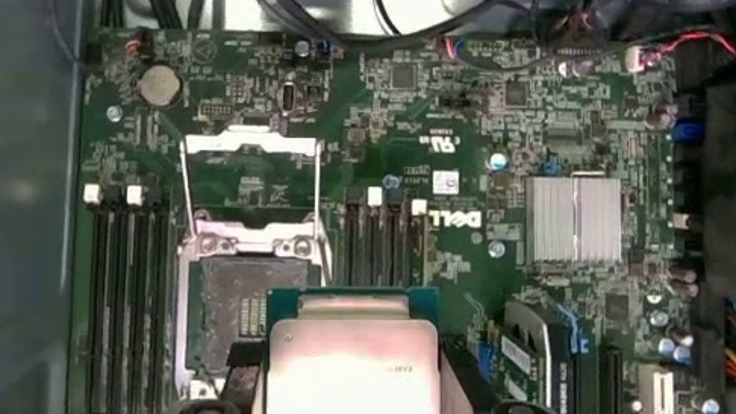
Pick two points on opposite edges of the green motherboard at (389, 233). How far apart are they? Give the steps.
Actual size: about 29.9 cm
Endpoints: (78, 228), (672, 238)
Apparent size = sqrt((672 - 78)^2 + (238 - 228)^2) = 594 px
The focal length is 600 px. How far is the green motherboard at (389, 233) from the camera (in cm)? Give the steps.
Depth = focal length * actual size / apparent size = 600 * 29.9 / 594 = 30.2 cm
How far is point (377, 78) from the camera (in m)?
0.308
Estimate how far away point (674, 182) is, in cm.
30.3
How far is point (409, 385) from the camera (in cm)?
14.8
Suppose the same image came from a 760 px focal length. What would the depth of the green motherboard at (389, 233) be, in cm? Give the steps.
Depth = focal length * actual size / apparent size = 760 * 29.9 / 594 = 38.3 cm
